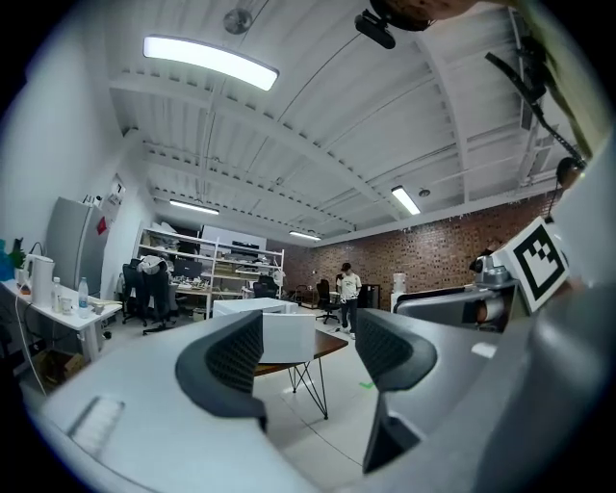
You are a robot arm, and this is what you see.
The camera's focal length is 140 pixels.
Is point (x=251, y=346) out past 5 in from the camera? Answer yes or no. no
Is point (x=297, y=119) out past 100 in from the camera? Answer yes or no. no
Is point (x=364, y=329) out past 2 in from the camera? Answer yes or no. yes
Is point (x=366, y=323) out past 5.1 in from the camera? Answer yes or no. no
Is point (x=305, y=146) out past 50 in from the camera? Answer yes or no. yes
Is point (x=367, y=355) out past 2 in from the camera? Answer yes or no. yes
